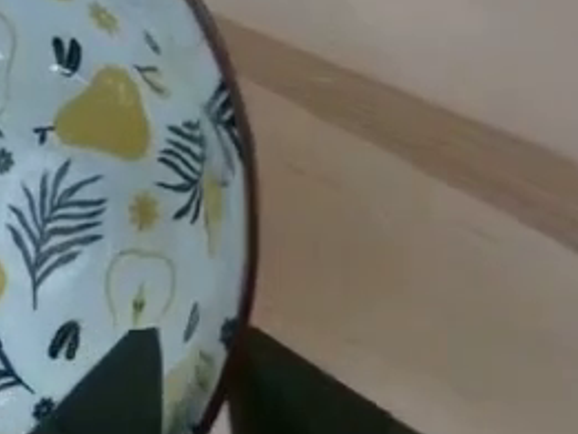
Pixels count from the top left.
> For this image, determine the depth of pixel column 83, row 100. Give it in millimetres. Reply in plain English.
Pixel column 83, row 100 sits 140mm from the camera.
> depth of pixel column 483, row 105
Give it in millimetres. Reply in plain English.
The camera is separated from pixel column 483, row 105 by 150mm.
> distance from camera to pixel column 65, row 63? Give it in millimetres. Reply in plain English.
The estimated depth of pixel column 65, row 63 from the camera is 136mm.
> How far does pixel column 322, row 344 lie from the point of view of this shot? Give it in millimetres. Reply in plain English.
The photo places pixel column 322, row 344 at a depth of 156mm.
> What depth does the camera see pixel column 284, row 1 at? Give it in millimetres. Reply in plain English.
The camera is separated from pixel column 284, row 1 by 157mm.
